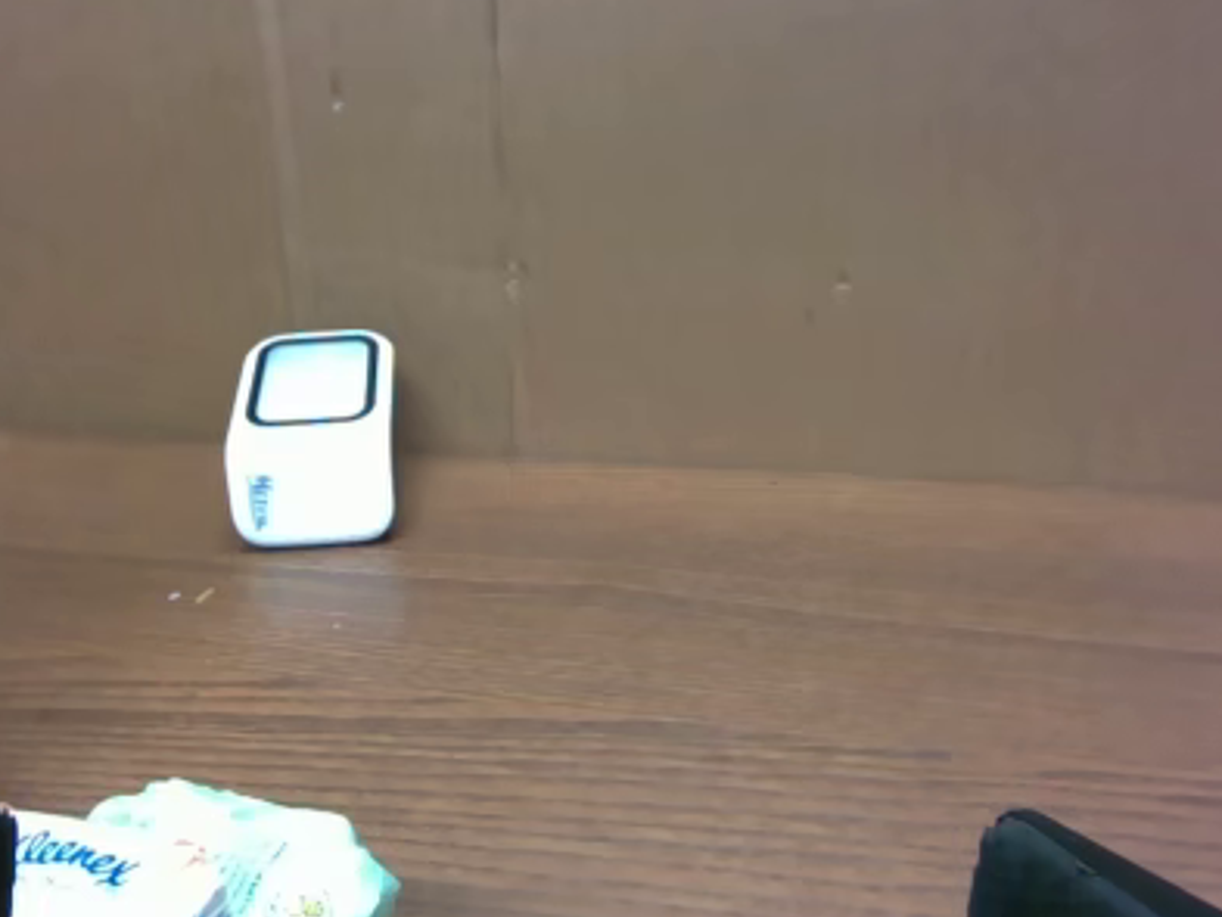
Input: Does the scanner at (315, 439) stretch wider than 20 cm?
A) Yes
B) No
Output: B)
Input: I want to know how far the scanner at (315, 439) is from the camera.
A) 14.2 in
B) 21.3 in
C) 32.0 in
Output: B)
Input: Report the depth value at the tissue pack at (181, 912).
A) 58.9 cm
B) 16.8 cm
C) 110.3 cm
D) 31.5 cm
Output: B)
